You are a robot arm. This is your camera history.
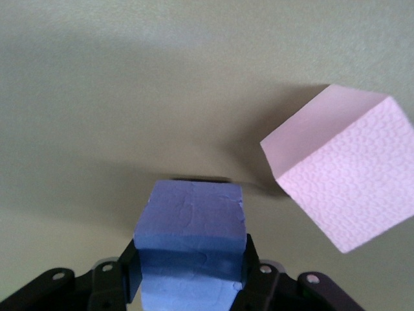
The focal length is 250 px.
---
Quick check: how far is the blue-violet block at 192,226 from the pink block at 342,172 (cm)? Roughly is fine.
8 centimeters
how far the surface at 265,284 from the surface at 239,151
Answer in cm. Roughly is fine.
10 centimeters
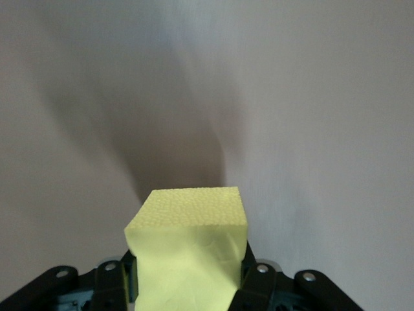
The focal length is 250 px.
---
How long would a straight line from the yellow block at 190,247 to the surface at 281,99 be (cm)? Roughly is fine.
13 centimeters
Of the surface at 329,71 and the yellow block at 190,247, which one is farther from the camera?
The surface at 329,71
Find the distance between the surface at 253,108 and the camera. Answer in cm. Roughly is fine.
19 centimeters
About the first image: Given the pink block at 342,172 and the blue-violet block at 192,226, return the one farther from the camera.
The blue-violet block
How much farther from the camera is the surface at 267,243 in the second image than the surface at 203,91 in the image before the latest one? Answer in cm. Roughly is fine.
5 centimeters
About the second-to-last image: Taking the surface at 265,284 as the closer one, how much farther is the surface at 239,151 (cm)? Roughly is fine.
8 centimeters
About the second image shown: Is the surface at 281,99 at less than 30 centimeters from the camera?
Yes
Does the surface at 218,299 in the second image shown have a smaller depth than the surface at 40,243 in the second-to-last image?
Yes
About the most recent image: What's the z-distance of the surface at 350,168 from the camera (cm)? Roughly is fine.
20 centimeters
